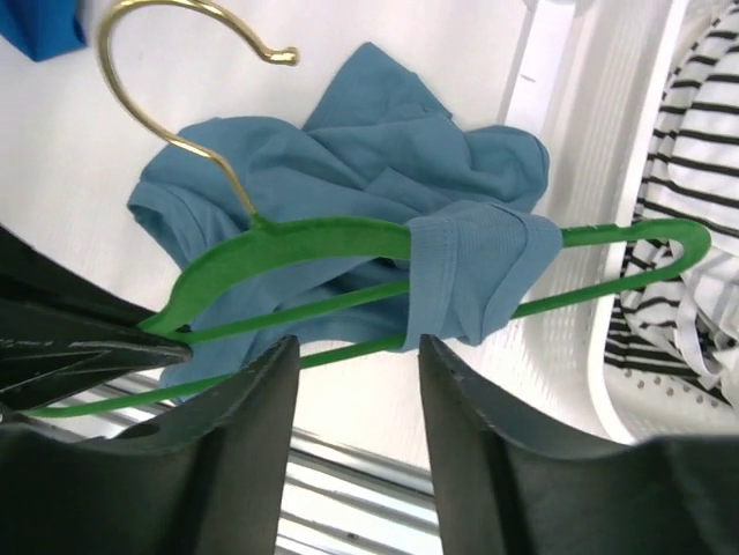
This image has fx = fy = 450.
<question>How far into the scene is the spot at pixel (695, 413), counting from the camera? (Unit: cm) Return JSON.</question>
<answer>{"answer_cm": 33.3}</answer>
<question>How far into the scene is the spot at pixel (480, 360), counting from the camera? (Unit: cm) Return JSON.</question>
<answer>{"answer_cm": 36.1}</answer>
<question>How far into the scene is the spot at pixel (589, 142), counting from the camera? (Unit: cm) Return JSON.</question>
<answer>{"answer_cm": 35.4}</answer>
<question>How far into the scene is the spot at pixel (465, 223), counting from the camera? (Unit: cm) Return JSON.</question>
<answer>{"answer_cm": 18.4}</answer>
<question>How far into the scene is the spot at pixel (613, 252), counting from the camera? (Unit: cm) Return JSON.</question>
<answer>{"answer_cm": 26.8}</answer>
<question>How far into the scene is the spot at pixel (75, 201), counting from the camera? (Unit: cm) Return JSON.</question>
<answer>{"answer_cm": 41.1}</answer>
